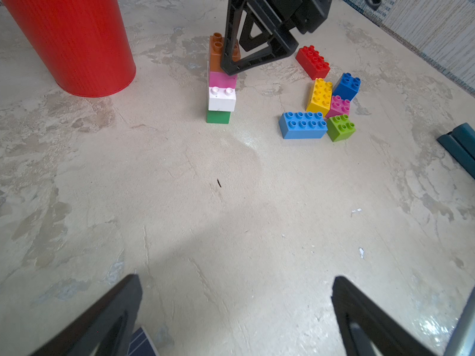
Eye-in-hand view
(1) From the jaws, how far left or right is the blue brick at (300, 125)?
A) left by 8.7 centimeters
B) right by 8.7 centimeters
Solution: B
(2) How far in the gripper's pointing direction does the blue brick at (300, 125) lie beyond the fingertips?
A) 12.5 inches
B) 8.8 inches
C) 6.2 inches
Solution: B
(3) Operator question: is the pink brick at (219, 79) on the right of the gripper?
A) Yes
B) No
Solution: B
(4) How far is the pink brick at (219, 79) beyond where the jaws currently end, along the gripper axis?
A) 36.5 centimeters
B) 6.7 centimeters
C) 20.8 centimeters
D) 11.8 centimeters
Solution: C
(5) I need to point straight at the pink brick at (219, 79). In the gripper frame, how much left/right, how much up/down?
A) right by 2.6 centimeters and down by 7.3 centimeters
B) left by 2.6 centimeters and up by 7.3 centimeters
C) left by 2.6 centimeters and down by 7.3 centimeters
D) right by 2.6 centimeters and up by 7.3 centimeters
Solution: B
